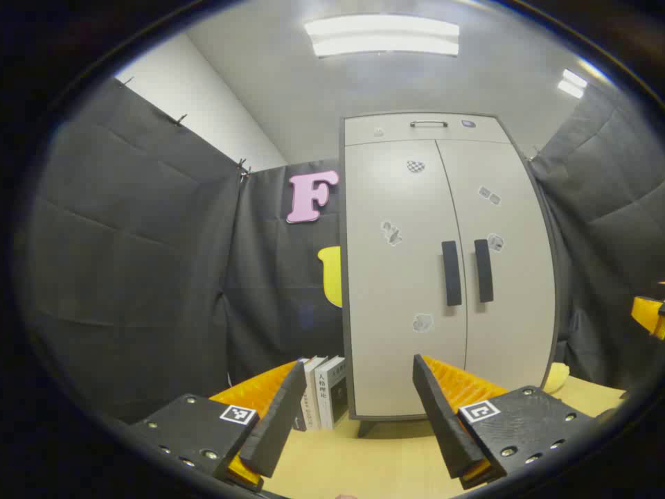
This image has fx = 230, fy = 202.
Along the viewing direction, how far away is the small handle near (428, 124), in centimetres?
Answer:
45.9
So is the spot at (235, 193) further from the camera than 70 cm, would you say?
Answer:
yep
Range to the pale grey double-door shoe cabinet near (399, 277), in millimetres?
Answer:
399
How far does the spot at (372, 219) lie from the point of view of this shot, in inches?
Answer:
17.0
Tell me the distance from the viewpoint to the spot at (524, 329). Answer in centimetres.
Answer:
31.9
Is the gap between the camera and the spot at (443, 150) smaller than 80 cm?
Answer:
yep
